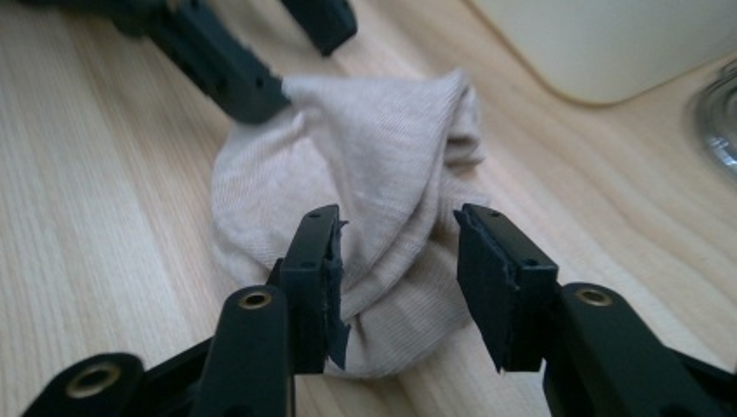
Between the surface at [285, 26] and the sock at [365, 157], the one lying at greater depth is the surface at [285, 26].
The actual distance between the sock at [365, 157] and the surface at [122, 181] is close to 0.10 m.
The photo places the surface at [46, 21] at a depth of 0.17 m.
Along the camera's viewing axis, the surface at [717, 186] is 0.14 m out.
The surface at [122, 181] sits 0.13 m from the camera.
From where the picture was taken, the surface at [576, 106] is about 0.16 m away.
